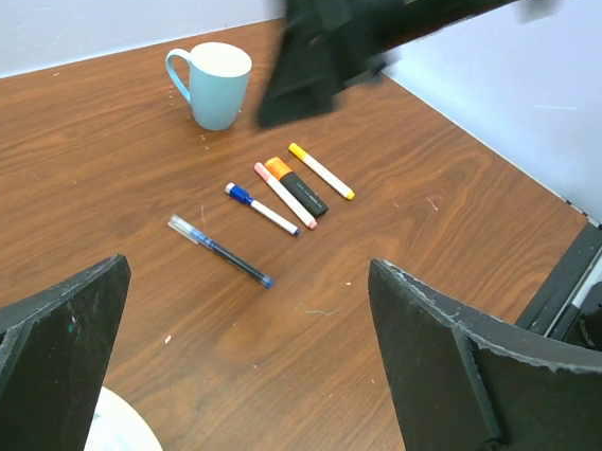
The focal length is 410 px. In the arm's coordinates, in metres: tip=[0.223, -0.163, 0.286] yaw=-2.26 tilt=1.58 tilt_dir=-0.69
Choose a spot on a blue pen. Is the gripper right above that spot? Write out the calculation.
Blue pen: at (176, 222)
Where the gripper would land: (199, 445)
Offset right in the picture ≈ -0.052 m
Offset up in the picture ≈ 0.229 m
Picture right, in the arm's axes = (cos(yaw), sin(yaw)) = (cos(-2.26), sin(-2.26)) = (-0.636, -0.772)
Picture up, in the arm's axes = (-sin(yaw), cos(yaw)) = (0.772, -0.636)
Move = offset right * picture right + offset up * picture up = -0.052 * (-0.636, -0.772) + 0.229 * (0.772, -0.636) = (0.210, -0.105) m
New position = tip + move = (0.223, -0.163) + (0.210, -0.105) = (0.433, -0.268) m
Length of the move = sqrt(0.210^2 + (-0.105)^2) = 0.235 m
Lined up (within 0.02 m)? 0.235 >= 0.02, so no
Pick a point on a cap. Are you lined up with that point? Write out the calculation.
Cap: at (276, 165)
Where the gripper would land: (199, 445)
Offset right in the picture ≈ 0.068 m
Offset up in the picture ≈ 0.339 m
Picture right, in the arm's axes = (cos(yaw), sin(yaw)) = (cos(-2.26), sin(-2.26)) = (-0.636, -0.772)
Picture up, in the arm's axes = (-sin(yaw), cos(yaw)) = (0.772, -0.636)
Move = offset right * picture right + offset up * picture up = 0.068 * (-0.636, -0.772) + 0.339 * (0.772, -0.636) = (0.218, -0.268) m
New position = tip + move = (0.223, -0.163) + (0.218, -0.268) = (0.441, -0.431) m
Length of the move = sqrt(0.218^2 + (-0.268)^2) = 0.345 m
Lined up (within 0.02 m)? 0.345 >= 0.02, so no
